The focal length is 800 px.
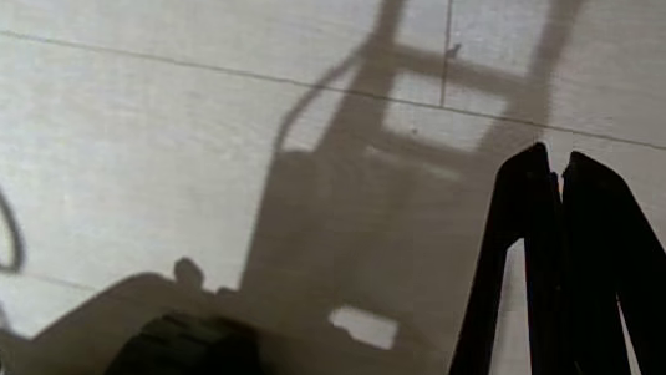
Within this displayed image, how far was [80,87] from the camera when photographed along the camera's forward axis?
2.097 ft

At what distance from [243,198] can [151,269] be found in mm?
111

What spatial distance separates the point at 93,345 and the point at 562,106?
1.478 ft

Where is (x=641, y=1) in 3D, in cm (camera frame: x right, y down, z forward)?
(17.5, -10.7, 43.7)

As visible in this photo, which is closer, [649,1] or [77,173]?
[649,1]

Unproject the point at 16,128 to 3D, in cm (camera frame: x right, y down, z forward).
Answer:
(-23.9, -4.5, 68.1)

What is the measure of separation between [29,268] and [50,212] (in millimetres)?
61

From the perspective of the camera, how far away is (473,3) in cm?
48.3

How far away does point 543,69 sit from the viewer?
0.47 meters

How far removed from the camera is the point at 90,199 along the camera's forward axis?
670 mm

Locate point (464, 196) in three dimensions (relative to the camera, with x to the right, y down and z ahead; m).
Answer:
(0.087, 0.005, 0.524)

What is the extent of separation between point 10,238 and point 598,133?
0.49 metres

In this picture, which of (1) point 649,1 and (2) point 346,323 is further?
(2) point 346,323

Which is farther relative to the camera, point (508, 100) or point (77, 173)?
point (77, 173)

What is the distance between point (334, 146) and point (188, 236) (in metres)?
0.15

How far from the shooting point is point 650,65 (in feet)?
1.46

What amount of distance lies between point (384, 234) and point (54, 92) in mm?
276

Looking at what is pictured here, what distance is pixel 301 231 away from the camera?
591 mm

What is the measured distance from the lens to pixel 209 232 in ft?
2.06

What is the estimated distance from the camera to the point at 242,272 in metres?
0.63

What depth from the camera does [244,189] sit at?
1.976 ft
